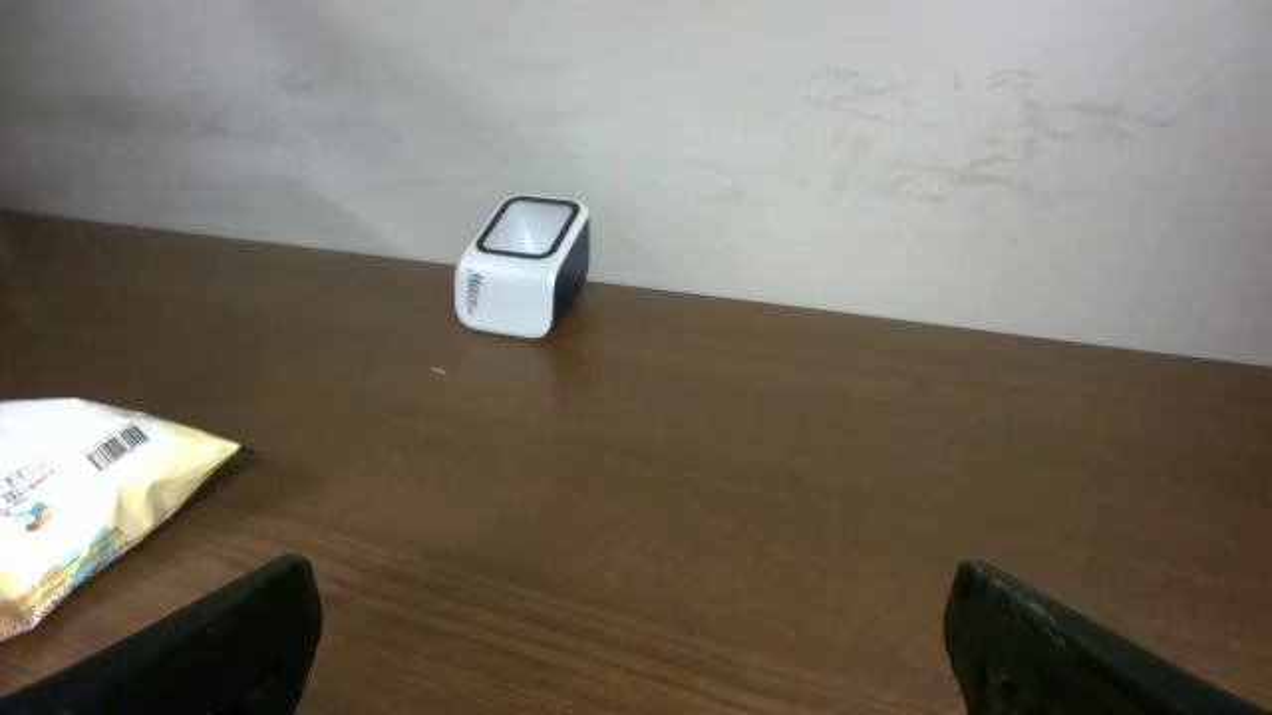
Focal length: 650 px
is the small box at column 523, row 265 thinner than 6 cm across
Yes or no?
No.

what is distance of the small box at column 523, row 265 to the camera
About 53.0 cm.

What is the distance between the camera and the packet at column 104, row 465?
About 31.6 cm.

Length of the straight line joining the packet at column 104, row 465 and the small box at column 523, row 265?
About 30.4 cm.

